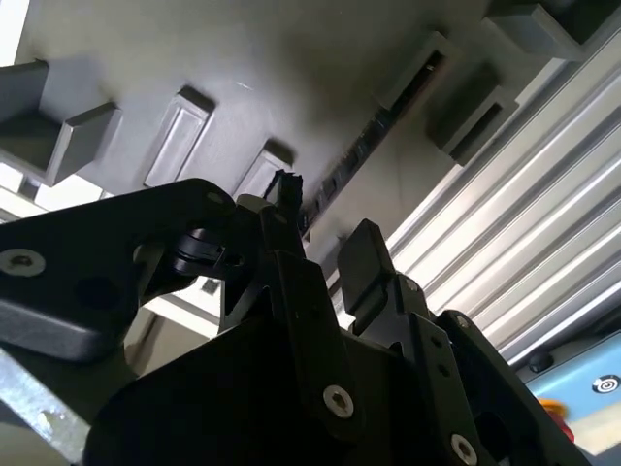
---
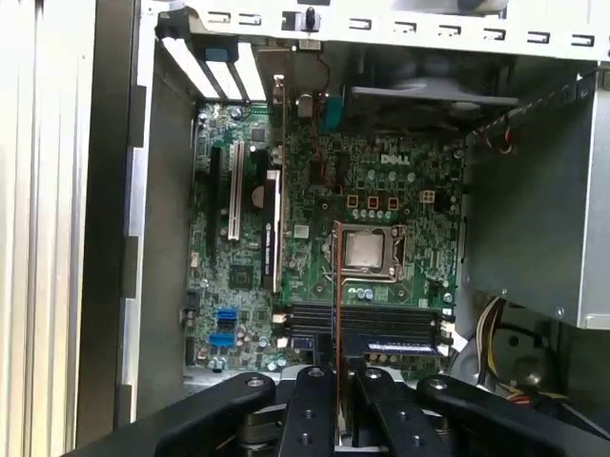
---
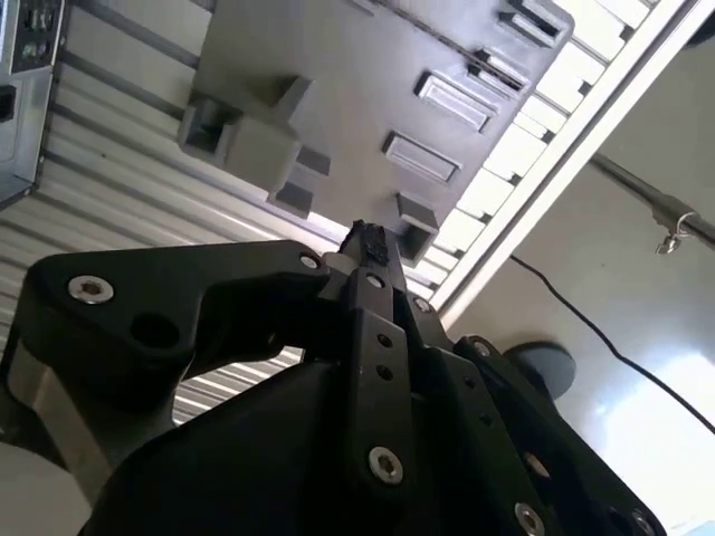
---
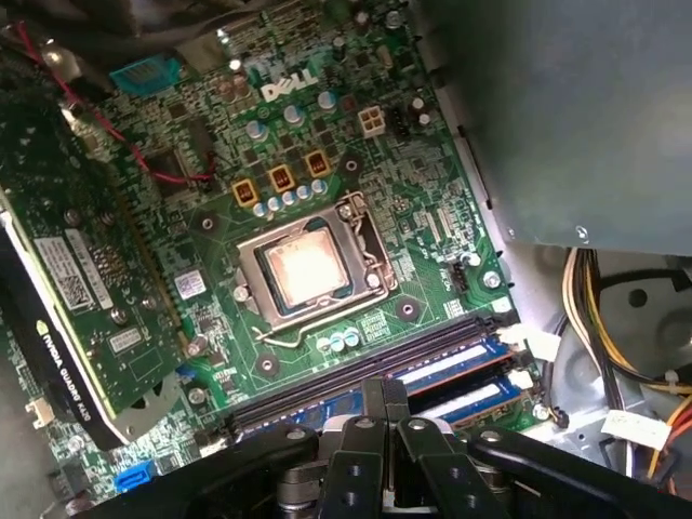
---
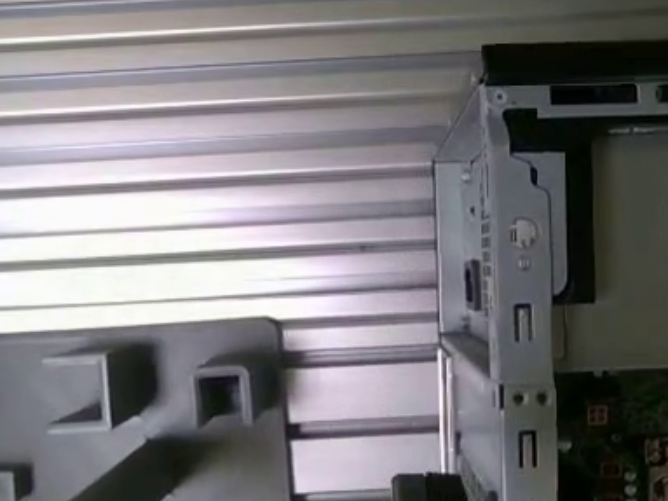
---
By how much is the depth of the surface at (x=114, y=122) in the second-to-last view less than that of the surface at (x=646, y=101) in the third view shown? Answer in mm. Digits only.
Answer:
879
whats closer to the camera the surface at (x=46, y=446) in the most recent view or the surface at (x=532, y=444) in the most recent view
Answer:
surface at (x=532, y=444) in the most recent view
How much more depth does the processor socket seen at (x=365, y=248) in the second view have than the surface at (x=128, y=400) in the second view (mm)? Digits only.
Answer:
145
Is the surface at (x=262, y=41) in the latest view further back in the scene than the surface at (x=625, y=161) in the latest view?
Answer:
yes
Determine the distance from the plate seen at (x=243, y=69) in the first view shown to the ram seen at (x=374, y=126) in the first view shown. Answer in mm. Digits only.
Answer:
67
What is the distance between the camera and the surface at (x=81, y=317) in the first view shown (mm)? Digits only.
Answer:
62
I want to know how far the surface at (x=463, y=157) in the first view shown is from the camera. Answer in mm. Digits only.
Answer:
179
